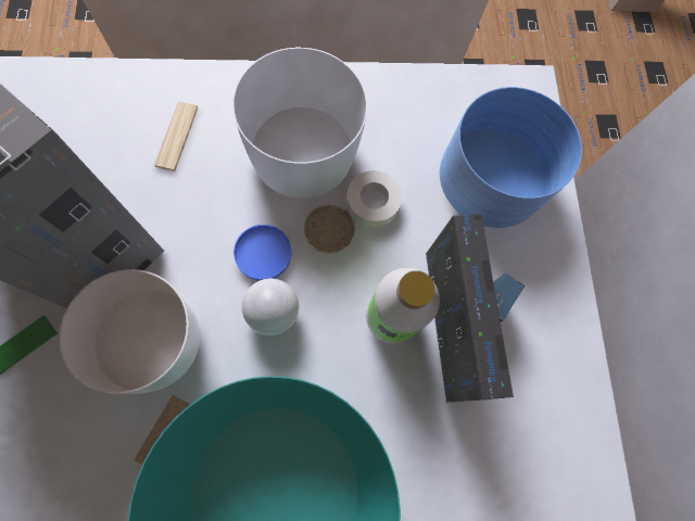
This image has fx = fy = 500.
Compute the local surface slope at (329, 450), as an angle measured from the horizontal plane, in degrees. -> 0
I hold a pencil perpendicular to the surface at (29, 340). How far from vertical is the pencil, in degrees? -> 0
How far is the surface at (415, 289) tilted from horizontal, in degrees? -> 0
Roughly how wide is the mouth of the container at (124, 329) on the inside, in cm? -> 10.8
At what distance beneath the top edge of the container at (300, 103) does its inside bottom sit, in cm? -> 9.3
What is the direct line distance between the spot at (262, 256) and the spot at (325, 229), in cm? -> 7.5
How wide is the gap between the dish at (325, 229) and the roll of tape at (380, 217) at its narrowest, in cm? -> 0.4
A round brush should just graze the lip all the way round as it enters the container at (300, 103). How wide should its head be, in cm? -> 12.9
